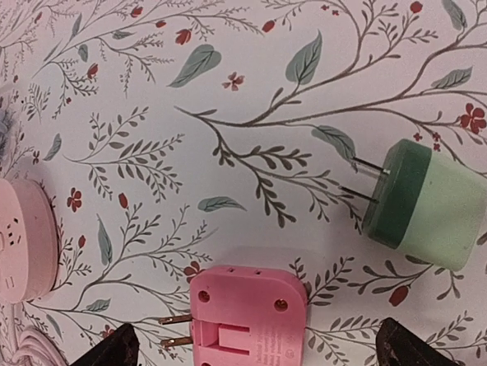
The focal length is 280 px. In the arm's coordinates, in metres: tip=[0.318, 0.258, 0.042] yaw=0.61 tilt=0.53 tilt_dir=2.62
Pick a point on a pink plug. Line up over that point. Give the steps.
Pink plug: pixel (248, 326)
Going straight down, the gripper lands at: (268, 320)
Offset right in the image ~ -0.009 m
Offset up in the image ~ -0.005 m
Image right, in the arm's axes = (cos(yaw), sin(yaw)) = (cos(0.61), sin(0.61)) = (0.820, 0.573)
Image up, in the arm's axes = (-sin(yaw), cos(yaw)) = (-0.573, 0.820)
Move = offset right * image right + offset up * image up = -0.009 * (0.820, 0.573) + (-0.005) * (-0.573, 0.820) = (-0.005, -0.009) m
Goal = tip + move = (0.318, 0.258) + (-0.005, -0.009) = (0.313, 0.249) m
Length of the move = sqrt((-0.005)**2 + (-0.009)**2) = 0.010 m
Lined up before the move (within 0.02 m)? 0.010 < 0.02, so yes
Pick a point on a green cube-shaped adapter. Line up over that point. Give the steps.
Green cube-shaped adapter: pixel (427, 209)
Going straight down, the gripper lands at: (268, 320)
Offset right in the image ~ 0.062 m
Offset up in the image ~ 0.046 m
Image right, in the arm's axes = (cos(yaw), sin(yaw)) = (cos(0.61), sin(0.61)) = (0.820, 0.573)
Image up, in the arm's axes = (-sin(yaw), cos(yaw)) = (-0.573, 0.820)
Move = offset right * image right + offset up * image up = 0.062 * (0.820, 0.573) + 0.046 * (-0.573, 0.820) = (0.024, 0.073) m
Goal = tip + move = (0.318, 0.258) + (0.024, 0.073) = (0.342, 0.331) m
Length of the move = sqrt(0.024**2 + 0.073**2) = 0.077 m
Lined up before the move (within 0.02 m)? 0.077 >= 0.02, so no
